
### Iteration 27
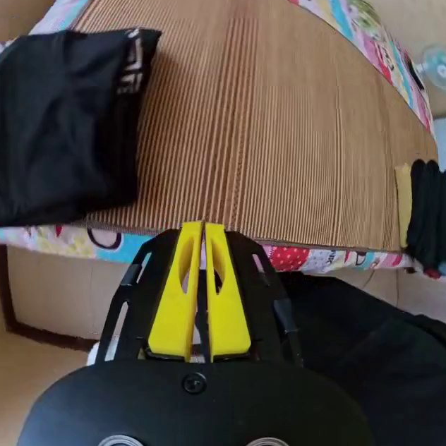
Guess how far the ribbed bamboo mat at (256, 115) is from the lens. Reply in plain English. I'd estimate 40.8 centimetres.

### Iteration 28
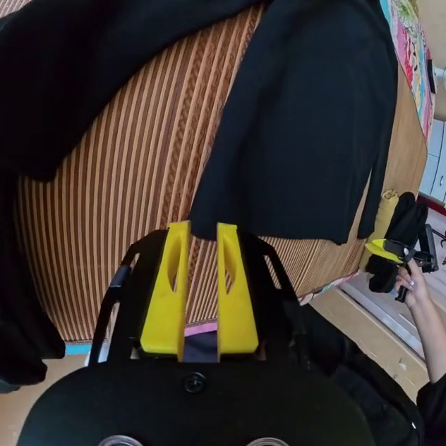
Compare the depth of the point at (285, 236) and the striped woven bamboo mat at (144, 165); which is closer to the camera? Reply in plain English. The nearer one is the striped woven bamboo mat at (144, 165).
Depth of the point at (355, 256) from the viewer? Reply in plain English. It's 67.8 centimetres away.
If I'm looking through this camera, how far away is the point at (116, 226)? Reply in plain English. The depth is 19.6 centimetres.
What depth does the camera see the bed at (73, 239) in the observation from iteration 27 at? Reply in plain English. 30.2 centimetres, roughly.
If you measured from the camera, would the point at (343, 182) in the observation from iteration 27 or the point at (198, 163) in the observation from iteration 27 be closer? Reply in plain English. Going with the point at (198, 163) in the observation from iteration 27.
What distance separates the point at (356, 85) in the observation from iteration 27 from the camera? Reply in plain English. The depth is 54.9 centimetres.
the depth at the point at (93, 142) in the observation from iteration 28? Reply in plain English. About 15.0 centimetres from the camera.
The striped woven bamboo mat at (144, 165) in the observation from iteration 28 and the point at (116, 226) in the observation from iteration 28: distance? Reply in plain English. The distance is about 7.2 centimetres.
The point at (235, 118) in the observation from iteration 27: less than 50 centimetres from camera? Yes.
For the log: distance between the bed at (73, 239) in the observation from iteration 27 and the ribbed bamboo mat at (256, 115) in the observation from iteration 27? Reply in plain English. They're about 45.7 centimetres apart.
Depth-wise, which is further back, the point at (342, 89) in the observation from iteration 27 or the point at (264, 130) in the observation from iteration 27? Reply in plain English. Looks like the point at (342, 89) in the observation from iteration 27.
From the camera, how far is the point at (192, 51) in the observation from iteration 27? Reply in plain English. Maybe 34.5 centimetres.
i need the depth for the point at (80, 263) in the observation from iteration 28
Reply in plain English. That's 18.6 centimetres.
